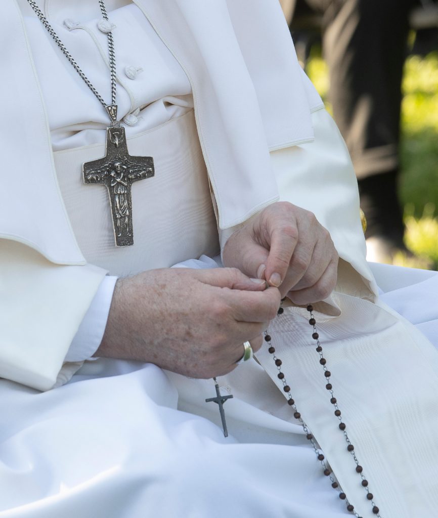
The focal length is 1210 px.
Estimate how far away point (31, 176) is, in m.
0.938
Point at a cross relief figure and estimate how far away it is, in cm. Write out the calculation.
Pixel: (118, 180)
Edges: (114, 127), (124, 245)
Span in the image = √((124 - 114)² + (245 - 127)²) = 118 px
True span ≈ 9.8 cm
Depth = focal length × true span / span in the image = 1210 × 9.8 / 118 = 100.5 cm
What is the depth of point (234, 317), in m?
0.907
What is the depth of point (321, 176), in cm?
113.3
